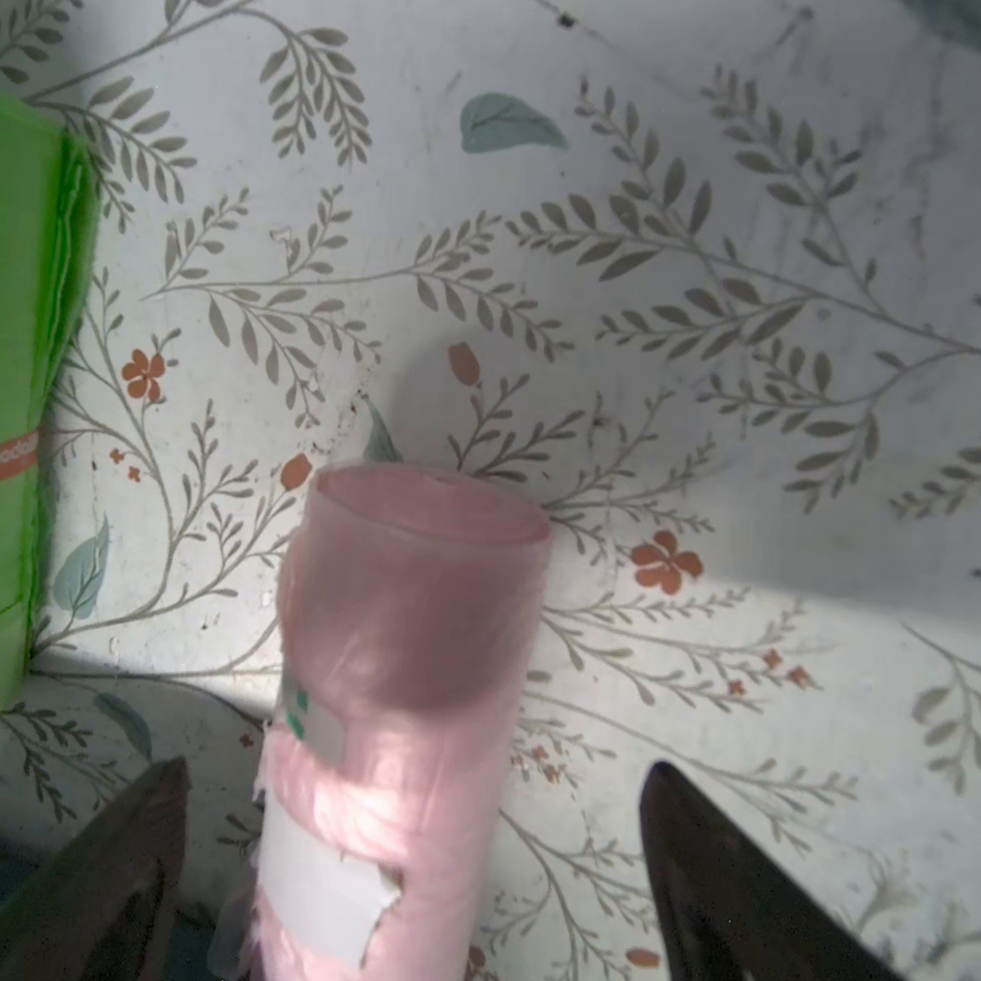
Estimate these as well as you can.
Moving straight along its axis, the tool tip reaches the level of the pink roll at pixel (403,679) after 0.7 cm.
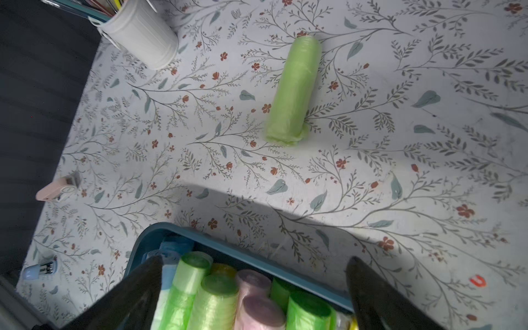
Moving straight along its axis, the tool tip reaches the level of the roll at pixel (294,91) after 20.6 cm.
